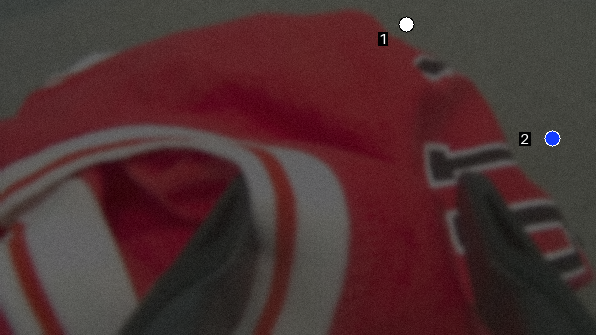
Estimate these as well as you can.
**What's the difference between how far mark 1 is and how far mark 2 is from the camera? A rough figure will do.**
About 0.05 m

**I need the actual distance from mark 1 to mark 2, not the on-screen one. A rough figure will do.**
About 0.12 m

